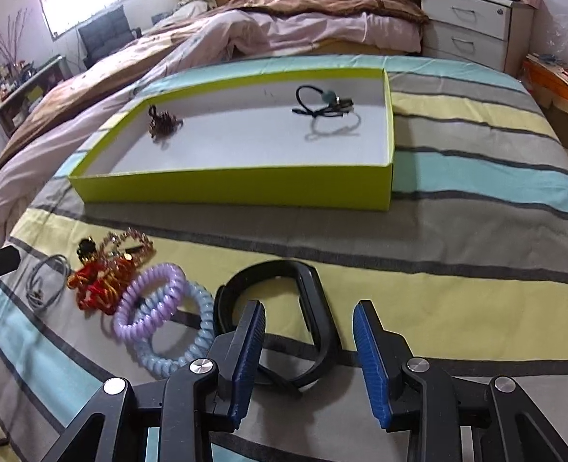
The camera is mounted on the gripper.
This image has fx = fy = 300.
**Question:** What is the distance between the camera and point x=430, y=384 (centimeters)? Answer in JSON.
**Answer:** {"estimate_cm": 6.5}

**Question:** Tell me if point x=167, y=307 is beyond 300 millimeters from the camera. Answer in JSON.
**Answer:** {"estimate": false}

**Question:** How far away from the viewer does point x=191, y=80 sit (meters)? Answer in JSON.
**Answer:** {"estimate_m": 0.397}

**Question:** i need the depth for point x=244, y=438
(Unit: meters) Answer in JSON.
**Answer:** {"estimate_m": 0.105}

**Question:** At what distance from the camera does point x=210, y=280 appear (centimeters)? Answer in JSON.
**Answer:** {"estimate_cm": 16.4}

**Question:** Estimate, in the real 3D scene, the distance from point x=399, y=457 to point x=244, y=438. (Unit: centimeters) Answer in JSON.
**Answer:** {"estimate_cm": 6.6}

